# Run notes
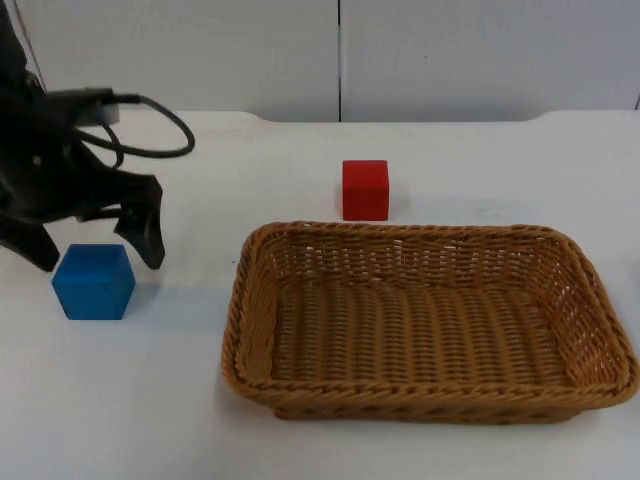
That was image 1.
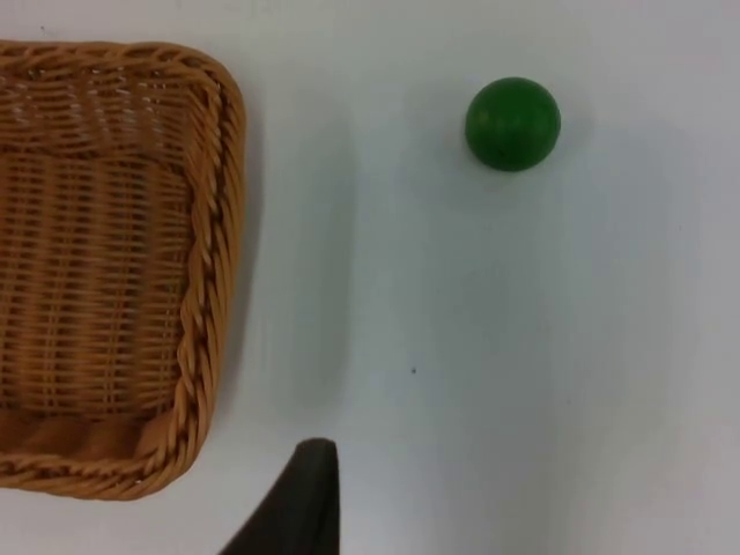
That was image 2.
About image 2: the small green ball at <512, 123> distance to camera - 33 centimetres
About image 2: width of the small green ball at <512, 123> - 4 centimetres
